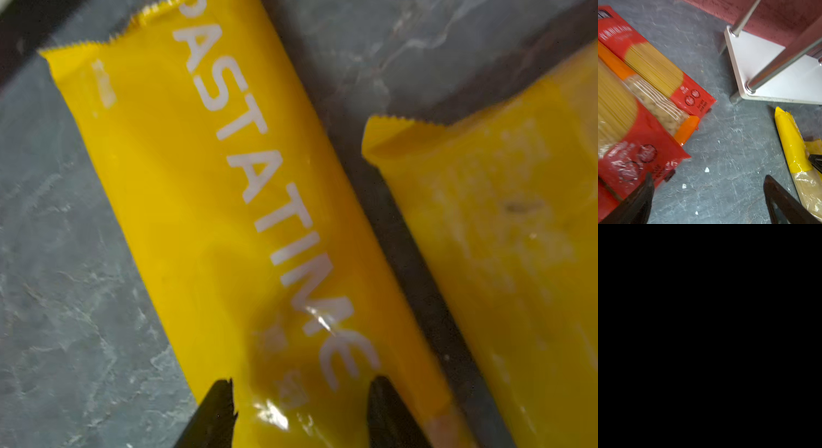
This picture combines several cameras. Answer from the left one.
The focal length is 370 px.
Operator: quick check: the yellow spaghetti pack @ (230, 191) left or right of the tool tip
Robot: Left, as far as I can tell.
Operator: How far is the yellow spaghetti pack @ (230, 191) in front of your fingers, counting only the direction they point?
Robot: Around 1.4 inches forward.
